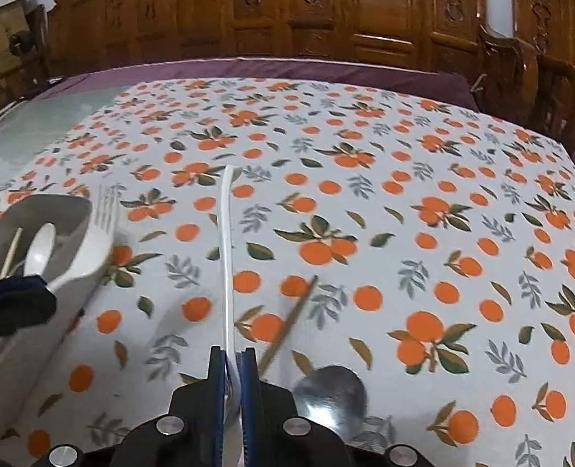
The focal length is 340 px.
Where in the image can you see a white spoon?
(229, 245)

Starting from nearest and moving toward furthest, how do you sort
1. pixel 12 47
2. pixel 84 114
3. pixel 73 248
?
pixel 73 248, pixel 84 114, pixel 12 47

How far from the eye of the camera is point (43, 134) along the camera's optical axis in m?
0.541

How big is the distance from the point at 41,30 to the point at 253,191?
6.872 feet

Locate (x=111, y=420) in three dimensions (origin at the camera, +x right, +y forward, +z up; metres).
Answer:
(-0.104, 0.165, -0.113)

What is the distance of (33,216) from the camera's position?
0.885 feet

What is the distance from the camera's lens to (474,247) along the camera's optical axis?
0.866ft

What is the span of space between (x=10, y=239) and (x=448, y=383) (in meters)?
0.387

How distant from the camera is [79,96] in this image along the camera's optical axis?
69.5cm

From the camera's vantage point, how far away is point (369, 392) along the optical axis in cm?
18.1

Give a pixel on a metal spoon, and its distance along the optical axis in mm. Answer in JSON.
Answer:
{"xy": [331, 395], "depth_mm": 161}

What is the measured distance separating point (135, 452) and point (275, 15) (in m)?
1.316

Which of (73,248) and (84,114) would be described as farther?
(84,114)

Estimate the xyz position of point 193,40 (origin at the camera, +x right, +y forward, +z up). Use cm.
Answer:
(-34.4, 120.3, 80.2)

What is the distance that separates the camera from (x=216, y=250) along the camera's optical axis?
0.883ft

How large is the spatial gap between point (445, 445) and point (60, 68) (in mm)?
2175

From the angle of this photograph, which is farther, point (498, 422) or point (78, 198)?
point (78, 198)

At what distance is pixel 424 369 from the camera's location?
0.190 metres

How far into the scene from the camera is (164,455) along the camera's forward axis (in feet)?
0.201

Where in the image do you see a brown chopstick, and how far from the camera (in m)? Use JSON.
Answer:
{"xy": [287, 325], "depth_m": 0.216}
